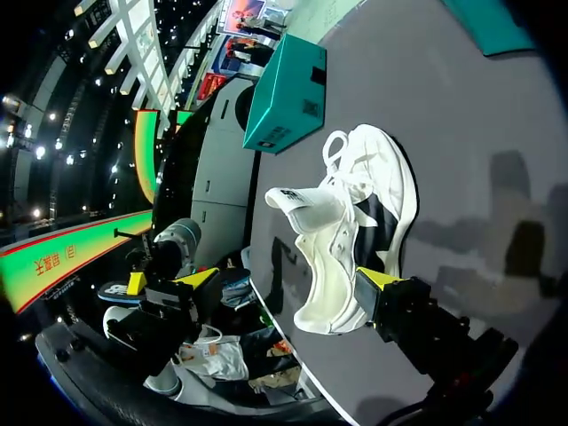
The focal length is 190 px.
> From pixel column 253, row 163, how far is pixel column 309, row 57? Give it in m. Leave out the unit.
2.36
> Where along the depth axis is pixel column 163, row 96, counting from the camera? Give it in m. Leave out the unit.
4.60
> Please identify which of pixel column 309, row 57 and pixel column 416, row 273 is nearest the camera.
pixel column 416, row 273
